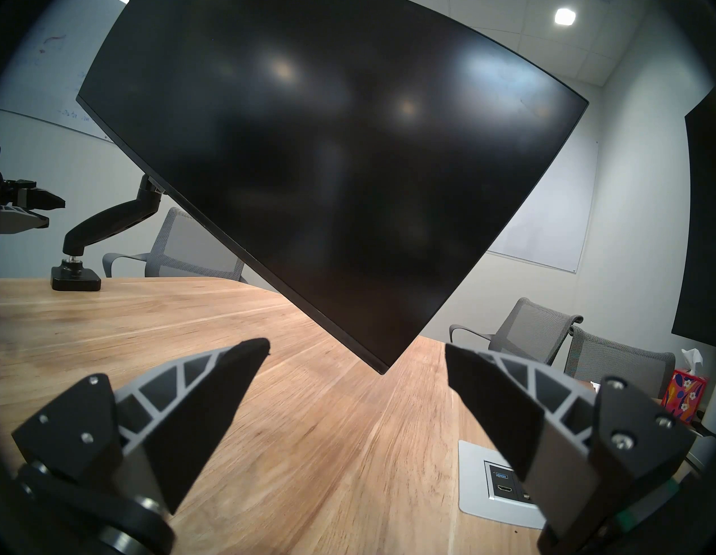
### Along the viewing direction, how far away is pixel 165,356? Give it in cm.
33.7 centimeters

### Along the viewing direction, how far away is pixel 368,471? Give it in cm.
24.4 centimeters

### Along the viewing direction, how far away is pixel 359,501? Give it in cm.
20.5 centimeters

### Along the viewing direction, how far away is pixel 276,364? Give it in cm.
41.0 centimeters

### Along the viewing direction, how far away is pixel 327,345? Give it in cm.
54.2 centimeters

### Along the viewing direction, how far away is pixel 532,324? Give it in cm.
125.3 centimeters

